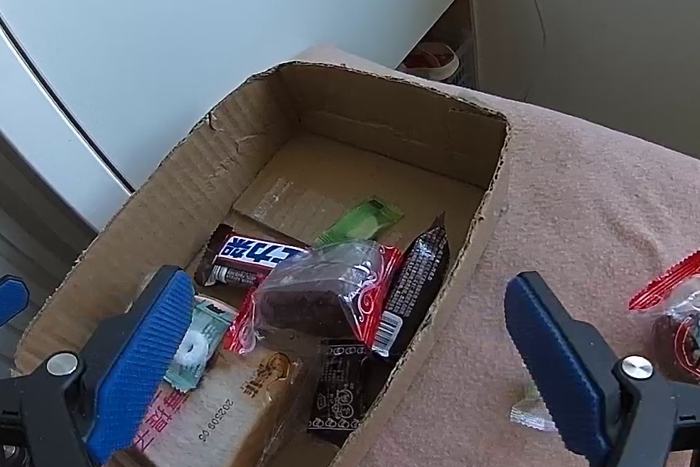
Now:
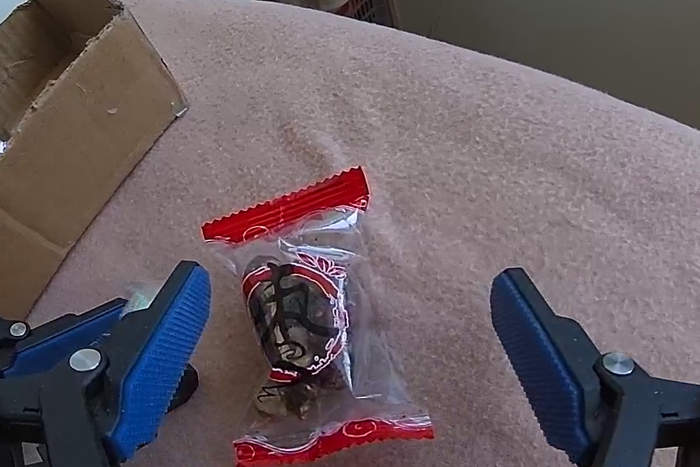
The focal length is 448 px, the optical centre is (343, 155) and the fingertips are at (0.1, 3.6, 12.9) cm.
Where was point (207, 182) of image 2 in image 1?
[568, 268]
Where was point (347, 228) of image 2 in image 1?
out of view
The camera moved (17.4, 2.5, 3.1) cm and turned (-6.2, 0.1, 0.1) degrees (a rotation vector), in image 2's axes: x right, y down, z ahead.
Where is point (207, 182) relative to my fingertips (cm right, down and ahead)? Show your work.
Same point in image 1: (568, 268)
Lens distortion: too large to triangulate
Depth ≈ 18.3 cm
Right of the camera ≈ -5.8 cm
Down from the camera ≈ 1.2 cm
Offset = (right, down, depth) - fingertips = (-5.8, 1.2, 18.3) - (0.1, 3.6, 12.9) = (-5.9, -2.4, 5.4) cm
Would closing now pinch that exact spot? no
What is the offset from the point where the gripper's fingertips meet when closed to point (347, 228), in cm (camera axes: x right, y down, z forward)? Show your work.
Same point in image 1: out of view, so can't triangulate
Depth ≈ 13.6 cm
Right of the camera = (x - centre x) × depth / focal length = (347 - 343) × 13.6 / 448 = 0.1 cm
Down from the camera = (y - centre y) × depth / focal length = (228 - 155) × 13.6 / 448 = 2.2 cm
Offset = (right, down, depth) - fingertips = (0.1, 2.2, 13.6) - (0.1, 3.6, 12.9) = (0.0, -1.4, 0.7) cm
Would closing now pinch that exact spot? maybe
